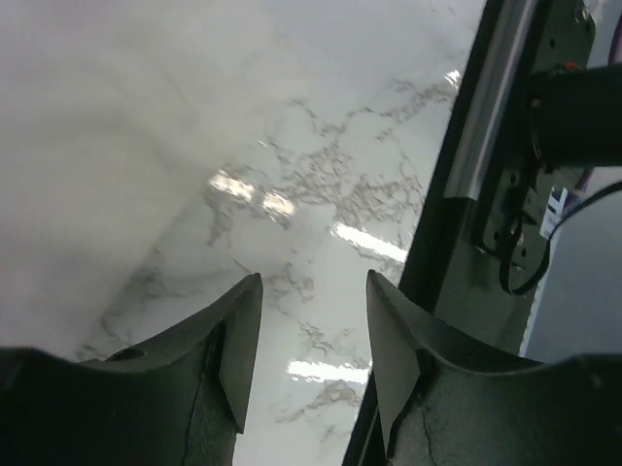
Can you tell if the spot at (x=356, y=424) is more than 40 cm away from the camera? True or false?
False.
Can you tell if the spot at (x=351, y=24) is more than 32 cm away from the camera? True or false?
False.
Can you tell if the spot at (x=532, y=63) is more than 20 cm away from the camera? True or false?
True.
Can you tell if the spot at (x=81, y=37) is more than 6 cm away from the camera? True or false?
True.
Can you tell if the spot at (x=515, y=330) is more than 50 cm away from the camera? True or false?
False.
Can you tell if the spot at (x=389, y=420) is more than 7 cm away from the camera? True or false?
True.
